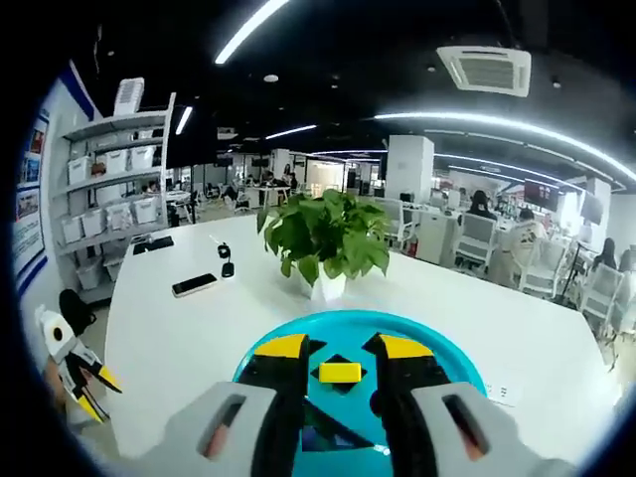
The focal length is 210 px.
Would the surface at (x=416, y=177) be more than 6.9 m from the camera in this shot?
no
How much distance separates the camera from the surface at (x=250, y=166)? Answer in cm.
approximately 563.1 cm
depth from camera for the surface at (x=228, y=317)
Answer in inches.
approximately 18.2 in
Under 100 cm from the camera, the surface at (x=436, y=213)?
no
